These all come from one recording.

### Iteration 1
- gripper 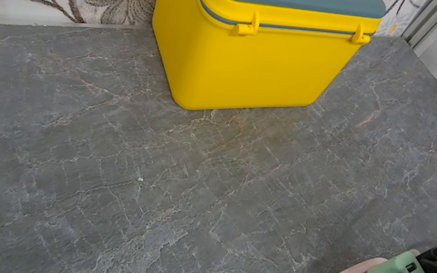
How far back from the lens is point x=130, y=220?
The range from the camera to point x=130, y=220 is 32.1 cm.
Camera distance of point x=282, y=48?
Point x=282, y=48 is at a depth of 36.7 cm.
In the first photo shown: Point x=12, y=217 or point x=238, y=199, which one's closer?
Between point x=238, y=199 and point x=12, y=217, the lens is nearest to point x=12, y=217.
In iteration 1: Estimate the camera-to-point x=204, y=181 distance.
The distance between the lens and point x=204, y=181 is 37.1 cm.

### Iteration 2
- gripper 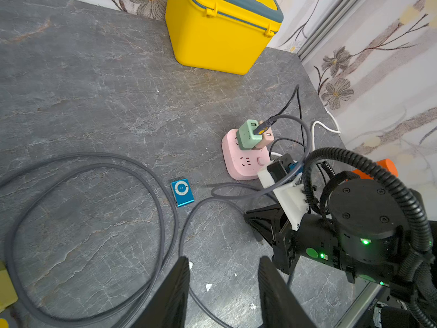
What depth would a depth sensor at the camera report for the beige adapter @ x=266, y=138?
In this image, the depth of the beige adapter @ x=266, y=138 is roughly 34.7 cm.
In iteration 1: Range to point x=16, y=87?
The depth of point x=16, y=87 is 34.8 cm.
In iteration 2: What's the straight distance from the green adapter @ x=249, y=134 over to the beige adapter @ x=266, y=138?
The Euclidean distance from the green adapter @ x=249, y=134 to the beige adapter @ x=266, y=138 measures 3.8 cm.
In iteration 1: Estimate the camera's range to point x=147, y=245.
The distance from the camera to point x=147, y=245 is 31.4 cm.
